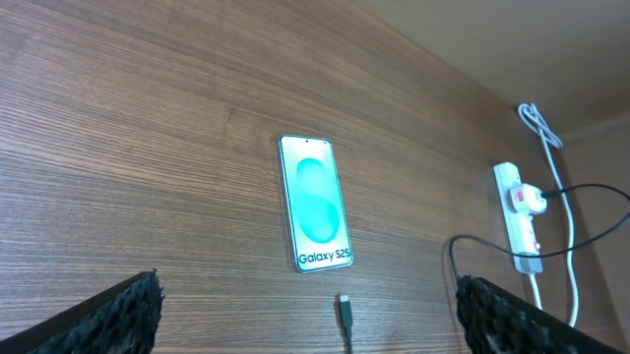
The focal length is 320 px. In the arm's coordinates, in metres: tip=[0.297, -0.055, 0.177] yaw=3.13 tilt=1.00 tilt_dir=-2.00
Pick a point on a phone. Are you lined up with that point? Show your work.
Phone: at (316, 205)
Where the gripper would land if lowered straight down: (178, 307)
Offset right in the picture: about 0.120 m
Offset up in the picture: about 0.105 m
Picture right, in the arm's axes = (cos(yaw), sin(yaw)) = (cos(3.13), sin(3.13)) = (-1.000, 0.012)
Picture up, in the arm's axes = (-sin(yaw), cos(yaw)) = (-0.012, -1.000)
Move = offset right * picture right + offset up * picture up = 0.120 * (-1.000, 0.012) + 0.105 * (-0.012, -1.000) = (-0.121, -0.104) m
Target = tip + move = (0.297, -0.055) + (-0.121, -0.104) = (0.176, -0.159) m
Distance to move = sqrt((-0.121)^2 + (-0.104)^2) = 0.160 m
Lined up (within 0.02 m)? 0.160 >= 0.02, so no
